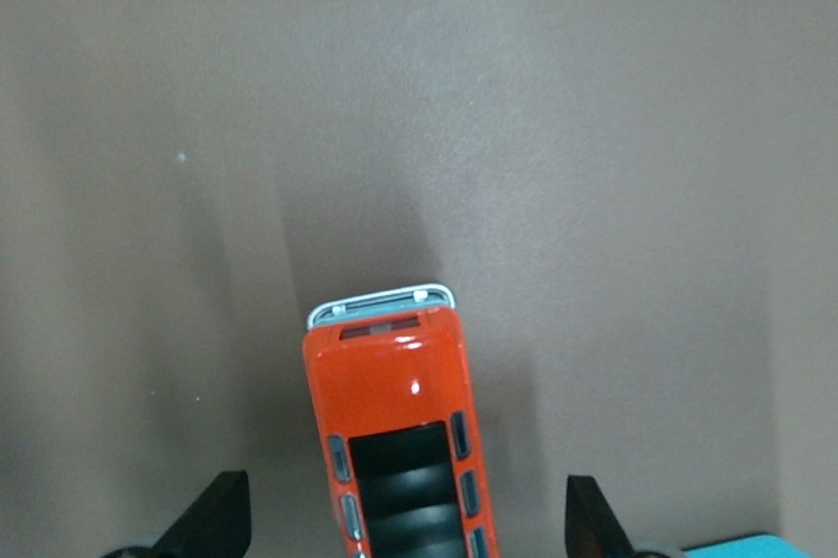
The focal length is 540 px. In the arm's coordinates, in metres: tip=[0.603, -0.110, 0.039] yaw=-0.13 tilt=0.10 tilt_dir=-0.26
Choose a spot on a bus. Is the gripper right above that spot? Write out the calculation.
Bus: at (404, 465)
Where the gripper would land: (413, 489)
Error right in the picture ≈ -0.003 m
Error up in the picture ≈ 0.015 m
Picture right, in the arm's axes = (cos(yaw), sin(yaw)) = (cos(-0.13), sin(-0.13)) = (0.992, -0.130)
Picture up, in the arm's axes = (-sin(yaw), cos(yaw)) = (0.130, 0.992)
Move = error right × picture right + error up × picture up = -0.003 × (0.992, -0.130) + 0.015 × (0.130, 0.992) = (-0.001, 0.015) m
Target = tip + move = (0.603, -0.110) + (-0.001, 0.015) = (0.602, -0.095) m
Length of the move = √((-0.001)² + 0.015²) = 0.015 m
Lined up (within 0.02 m)? 0.015 < 0.02, so yes
